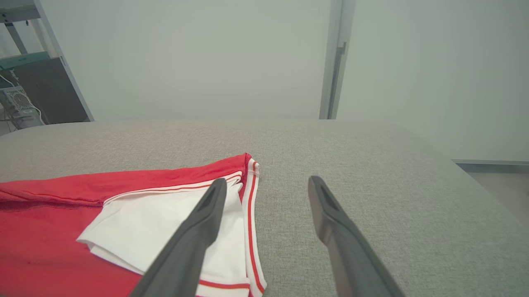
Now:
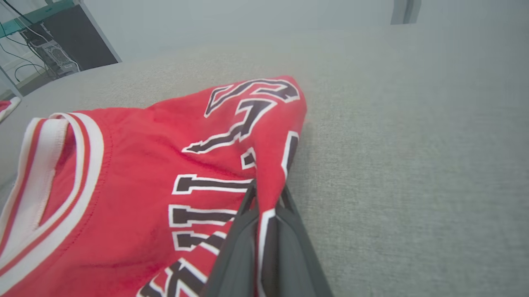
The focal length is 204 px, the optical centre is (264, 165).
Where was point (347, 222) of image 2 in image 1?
[264, 241]
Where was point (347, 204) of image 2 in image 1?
[265, 231]
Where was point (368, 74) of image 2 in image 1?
[287, 155]
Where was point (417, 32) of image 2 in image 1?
[321, 129]
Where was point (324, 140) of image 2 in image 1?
[257, 194]
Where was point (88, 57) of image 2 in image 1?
[51, 105]
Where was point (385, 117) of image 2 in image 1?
[292, 182]
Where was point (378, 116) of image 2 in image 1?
[288, 181]
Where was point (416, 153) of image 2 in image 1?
[305, 203]
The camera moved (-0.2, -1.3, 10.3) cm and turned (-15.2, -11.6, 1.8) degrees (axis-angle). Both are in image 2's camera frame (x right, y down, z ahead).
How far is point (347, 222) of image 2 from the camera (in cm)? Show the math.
Same point in image 1: (264, 241)
Lens distortion: small
With the camera's turn undone = (264, 241) rotated by (15.2, 11.6, -1.8) degrees = (306, 184)
Disparity in x = 306 − 347 = -41 px
Pixels from centre = 306 − 264 = 42 px
Depth = (focal length × move right − pixels from centre × move ahead) / disparity = (204 × (-0.2) − 42 × 10.3) / (-41) = (-40.8 − 432.6) / (-41) = -473.4 / (-41) = 11.5 cm
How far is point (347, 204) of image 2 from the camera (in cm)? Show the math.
Same point in image 1: (265, 231)
Lens distortion: small
With the camera's turn undone = (265, 231) rotated by (15.2, 11.6, -1.8) degrees = (307, 175)
Disparity in x = 307 − 347 = -40 px
Pixels from centre = 307 − 264 = 43 px
Depth = (focal length × move right − pixels from centre × move ahead) / disparity = (204 × (-0.2) − 43 × 10.3) / (-40) = (-40.8 − 442.9) / (-40) = -483.7 / (-40) = 12.1 cm
